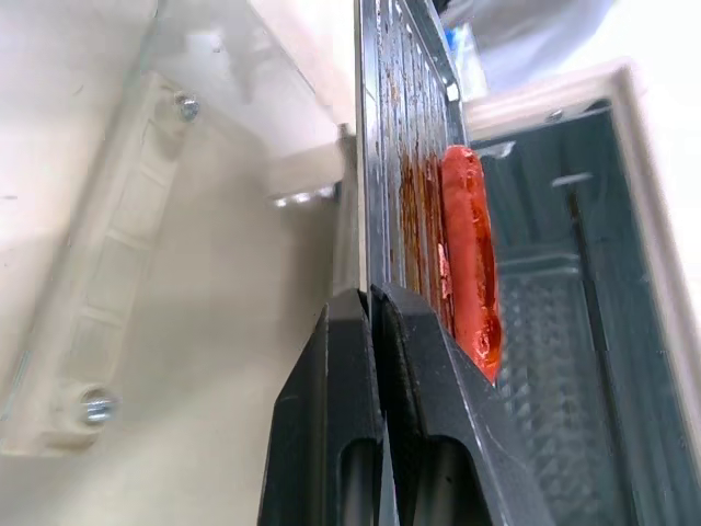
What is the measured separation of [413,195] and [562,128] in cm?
13.8

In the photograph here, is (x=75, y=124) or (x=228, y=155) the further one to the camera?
(x=228, y=155)

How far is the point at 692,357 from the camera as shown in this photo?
0.524 ft

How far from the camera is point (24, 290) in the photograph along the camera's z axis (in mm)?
124

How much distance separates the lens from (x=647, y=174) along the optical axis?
187 mm

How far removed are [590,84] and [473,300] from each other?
5.75 inches

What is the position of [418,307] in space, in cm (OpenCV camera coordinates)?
(1.3, 0.8, 7.8)

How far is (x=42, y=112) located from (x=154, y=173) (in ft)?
0.14

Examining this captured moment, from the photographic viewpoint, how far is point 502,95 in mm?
246

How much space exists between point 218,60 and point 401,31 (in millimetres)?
98

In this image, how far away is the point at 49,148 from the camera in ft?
0.45

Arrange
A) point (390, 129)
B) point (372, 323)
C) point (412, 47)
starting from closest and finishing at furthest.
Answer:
point (372, 323) < point (390, 129) < point (412, 47)

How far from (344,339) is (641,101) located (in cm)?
20.6

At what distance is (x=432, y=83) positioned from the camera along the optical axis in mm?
209

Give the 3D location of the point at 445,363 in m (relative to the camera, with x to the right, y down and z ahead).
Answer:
(0.015, 0.015, 0.066)

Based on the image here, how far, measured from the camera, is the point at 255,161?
233 millimetres

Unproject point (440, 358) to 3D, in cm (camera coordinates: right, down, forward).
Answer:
(1.5, 1.5, 6.7)

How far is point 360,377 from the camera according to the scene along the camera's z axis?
64 mm

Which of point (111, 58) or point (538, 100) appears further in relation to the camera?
point (538, 100)

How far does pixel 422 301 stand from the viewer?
81mm

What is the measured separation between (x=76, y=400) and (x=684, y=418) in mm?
215

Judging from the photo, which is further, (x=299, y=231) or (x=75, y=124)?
(x=299, y=231)

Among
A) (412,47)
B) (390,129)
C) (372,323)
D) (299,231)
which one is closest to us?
(372,323)
